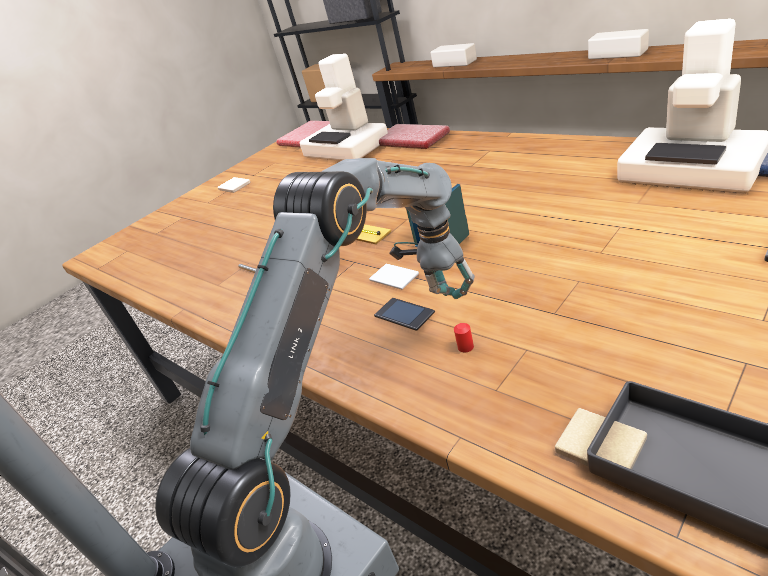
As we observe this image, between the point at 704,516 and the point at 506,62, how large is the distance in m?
2.88

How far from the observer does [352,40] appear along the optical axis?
4.08 meters

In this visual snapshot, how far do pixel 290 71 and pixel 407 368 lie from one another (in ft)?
12.14

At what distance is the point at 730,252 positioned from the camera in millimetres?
1246

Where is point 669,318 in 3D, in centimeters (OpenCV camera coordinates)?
(59.3, 6.3, 112.5)

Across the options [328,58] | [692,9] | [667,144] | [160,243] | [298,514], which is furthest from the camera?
[692,9]

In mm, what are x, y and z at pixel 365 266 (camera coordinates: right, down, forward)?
(-54, -63, 1584)

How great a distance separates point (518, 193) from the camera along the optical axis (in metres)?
1.72

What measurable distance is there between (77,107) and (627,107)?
3505 mm

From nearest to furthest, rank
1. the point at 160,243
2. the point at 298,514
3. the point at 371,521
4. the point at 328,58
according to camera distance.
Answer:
the point at 298,514 < the point at 371,521 < the point at 160,243 < the point at 328,58

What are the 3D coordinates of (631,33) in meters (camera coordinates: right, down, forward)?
(1.213, -1.247, 2.653)

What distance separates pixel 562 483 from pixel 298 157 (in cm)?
199.3

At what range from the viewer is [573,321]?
118.7 cm

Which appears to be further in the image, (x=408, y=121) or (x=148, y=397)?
(x=408, y=121)

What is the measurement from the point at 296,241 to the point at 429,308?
693 mm

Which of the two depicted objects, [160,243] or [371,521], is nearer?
[371,521]

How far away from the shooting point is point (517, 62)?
3079 mm

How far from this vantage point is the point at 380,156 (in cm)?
226.9

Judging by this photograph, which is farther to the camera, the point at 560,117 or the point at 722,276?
the point at 560,117

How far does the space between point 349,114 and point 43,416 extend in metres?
2.13

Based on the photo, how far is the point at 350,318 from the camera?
139.4 cm

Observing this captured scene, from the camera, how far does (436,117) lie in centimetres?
399.8

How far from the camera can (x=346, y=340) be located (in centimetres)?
132.5
